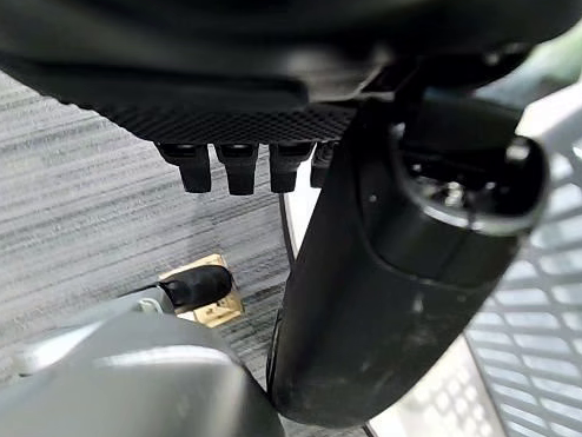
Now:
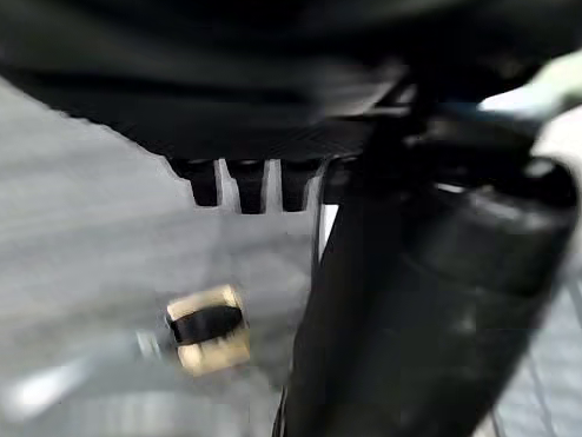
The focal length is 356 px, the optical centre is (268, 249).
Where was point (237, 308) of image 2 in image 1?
[226, 270]
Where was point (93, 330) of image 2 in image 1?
[90, 309]
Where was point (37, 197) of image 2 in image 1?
[13, 187]
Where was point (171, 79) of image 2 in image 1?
on the gripper
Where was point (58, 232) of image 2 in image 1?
[40, 220]
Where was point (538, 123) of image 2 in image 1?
on the gripper
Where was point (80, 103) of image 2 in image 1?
on the gripper
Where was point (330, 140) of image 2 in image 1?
on the gripper
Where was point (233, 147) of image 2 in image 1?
on the gripper
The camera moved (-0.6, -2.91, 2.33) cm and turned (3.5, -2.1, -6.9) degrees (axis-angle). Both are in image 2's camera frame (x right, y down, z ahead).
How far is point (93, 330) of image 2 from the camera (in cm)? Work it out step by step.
Same point in image 1: (90, 309)
Lens distortion: small
With the camera's turn undone = (90, 309) rotated by (-3.5, 2.1, 6.9) degrees = (97, 309)
Shift in y = 309 - 330 = -21 px
Pixels from centre = 309 - 249 = 60 px
Depth = (focal length · move down - pixels from centre · move ahead) / shift = (356 · (-2.91) - 60 · 2.33) / (-21) = (-1035.96 - 139.8) / (-21) = -1175.76 / (-21) = 56.0 cm
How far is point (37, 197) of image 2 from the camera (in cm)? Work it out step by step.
Same point in image 1: (13, 187)
Lens distortion: small
With the camera's turn undone = (13, 187) rotated by (-3.5, 2.1, 6.9) degrees = (42, 182)
Shift in y = 182 - 197 = -15 px
Pixels from centre = 182 - 249 = -67 px
Depth = (focal length · move down - pixels from centre · move ahead) / shift = (356 · (-2.91) - (-67) · 2.33) / (-15) = (-1035.96 - (-156.11)) / (-15) = -879.85 / (-15) = 58.7 cm
